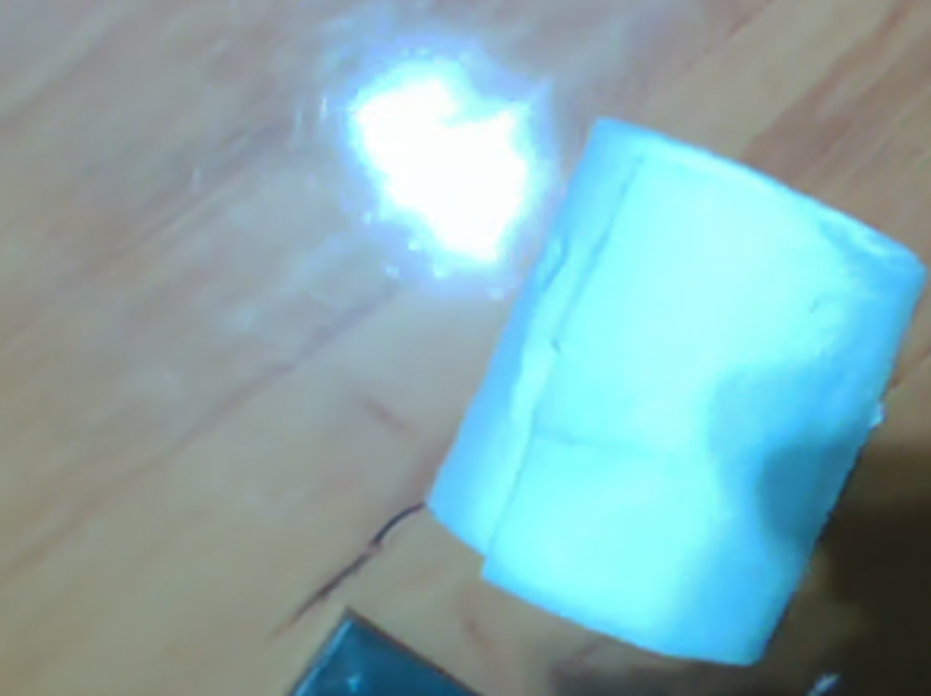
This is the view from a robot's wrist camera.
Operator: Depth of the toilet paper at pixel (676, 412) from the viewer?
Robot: About 32.2 centimeters.
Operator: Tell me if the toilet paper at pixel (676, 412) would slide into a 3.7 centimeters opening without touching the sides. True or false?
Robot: False.
